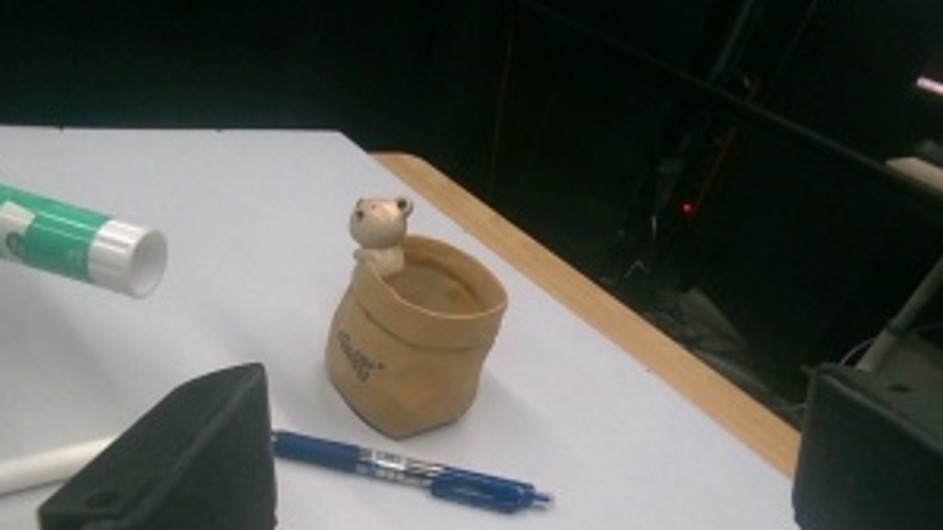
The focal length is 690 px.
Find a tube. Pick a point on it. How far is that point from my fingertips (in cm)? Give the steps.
Where the fingertips would meet: pixel (516, 396), depth ≈ 11.2 cm
Tube: pixel (29, 225), depth ≈ 22.6 cm
Ahead = object depth - fingertip depth = 22.6 - 11.2 = 11.4 cm
Right of the fingertips ≈ -15.2 cm
Down from the fingertips ≈ -5.0 cm
Total distance = √(ahead² + right² + down²) = √(11.4² + (-15.2)² + (-5.0)²) = 19.6 cm
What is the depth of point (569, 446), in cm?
38.2
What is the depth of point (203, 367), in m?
0.347
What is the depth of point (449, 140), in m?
1.535
